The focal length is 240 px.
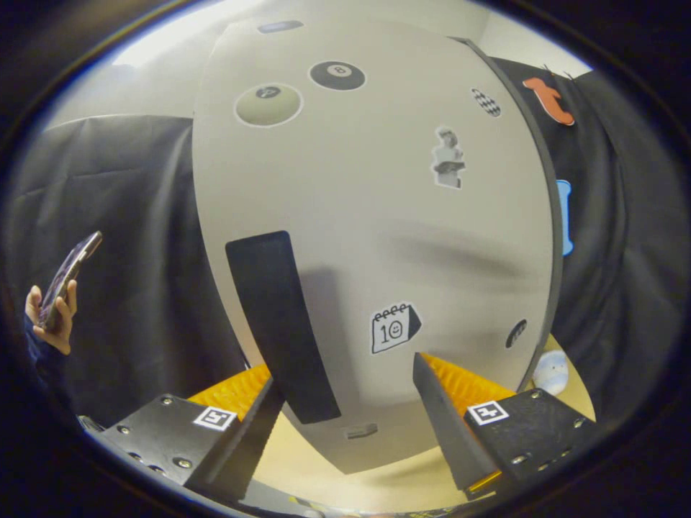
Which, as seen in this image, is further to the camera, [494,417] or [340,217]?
[340,217]

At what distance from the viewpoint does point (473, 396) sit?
0.255ft

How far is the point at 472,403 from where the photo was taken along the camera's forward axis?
7.2cm

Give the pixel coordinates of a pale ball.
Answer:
(268,105)

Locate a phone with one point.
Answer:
(70,277)

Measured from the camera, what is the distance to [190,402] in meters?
0.07

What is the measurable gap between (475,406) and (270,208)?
13.6 cm

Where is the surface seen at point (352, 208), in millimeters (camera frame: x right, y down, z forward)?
(3, -29, 117)

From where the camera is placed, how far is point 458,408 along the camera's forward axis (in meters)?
0.07

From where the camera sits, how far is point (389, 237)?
124 millimetres

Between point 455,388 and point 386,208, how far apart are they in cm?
11.2

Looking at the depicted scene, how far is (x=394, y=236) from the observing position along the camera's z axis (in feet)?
0.41

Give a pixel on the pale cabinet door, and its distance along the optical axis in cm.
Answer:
(376,216), 12.1 cm

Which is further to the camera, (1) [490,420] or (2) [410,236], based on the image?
(2) [410,236]

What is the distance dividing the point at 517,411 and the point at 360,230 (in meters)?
0.12

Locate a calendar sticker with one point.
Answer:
(394,327)

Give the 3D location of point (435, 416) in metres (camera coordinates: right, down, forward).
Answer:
(0.042, 0.085, 0.082)

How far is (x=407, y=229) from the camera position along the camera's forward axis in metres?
0.13

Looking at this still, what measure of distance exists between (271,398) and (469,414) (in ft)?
0.30

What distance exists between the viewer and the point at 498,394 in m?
0.07
